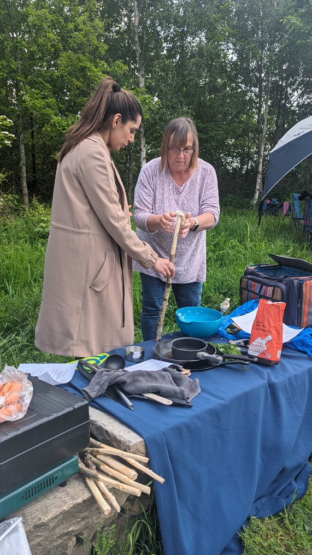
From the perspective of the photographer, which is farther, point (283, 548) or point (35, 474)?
point (283, 548)

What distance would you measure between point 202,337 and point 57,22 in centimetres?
1126

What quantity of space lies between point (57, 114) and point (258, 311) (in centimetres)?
1044

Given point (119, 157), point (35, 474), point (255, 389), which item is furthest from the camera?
point (119, 157)

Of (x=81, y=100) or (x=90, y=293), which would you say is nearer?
(x=90, y=293)

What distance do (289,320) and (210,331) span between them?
0.56 metres

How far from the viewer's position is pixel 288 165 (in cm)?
682

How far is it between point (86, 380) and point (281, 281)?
4.11 feet

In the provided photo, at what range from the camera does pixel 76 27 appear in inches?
416

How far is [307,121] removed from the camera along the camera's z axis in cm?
724

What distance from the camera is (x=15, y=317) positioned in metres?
3.46

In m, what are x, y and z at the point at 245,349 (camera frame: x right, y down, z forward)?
(0.40, 0.33, 1.82)

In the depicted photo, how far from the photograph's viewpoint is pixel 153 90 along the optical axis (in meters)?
12.8

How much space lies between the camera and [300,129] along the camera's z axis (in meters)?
7.11

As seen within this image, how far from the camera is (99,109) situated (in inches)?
66.7

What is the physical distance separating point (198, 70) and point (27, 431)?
14.7m

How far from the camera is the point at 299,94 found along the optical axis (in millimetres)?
14303

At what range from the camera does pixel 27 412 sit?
1056 millimetres

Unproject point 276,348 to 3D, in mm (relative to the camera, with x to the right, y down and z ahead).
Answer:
(505, 296, 1672)

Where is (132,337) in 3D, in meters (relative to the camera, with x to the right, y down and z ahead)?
(-0.11, 0.29, 1.93)

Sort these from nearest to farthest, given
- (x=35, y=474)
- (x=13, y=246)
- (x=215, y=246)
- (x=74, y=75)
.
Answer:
(x=35, y=474) → (x=13, y=246) → (x=215, y=246) → (x=74, y=75)

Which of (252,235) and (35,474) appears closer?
(35,474)

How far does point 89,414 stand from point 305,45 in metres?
12.7
